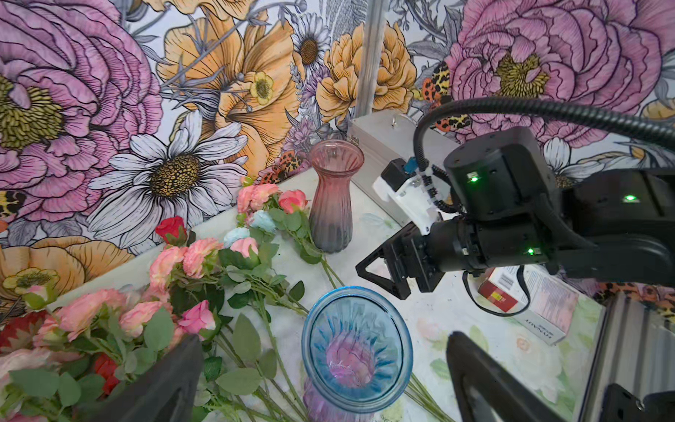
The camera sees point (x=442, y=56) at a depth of 0.600 m.
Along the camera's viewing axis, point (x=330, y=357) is 0.260 m out.
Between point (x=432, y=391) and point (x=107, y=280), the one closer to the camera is point (x=432, y=391).
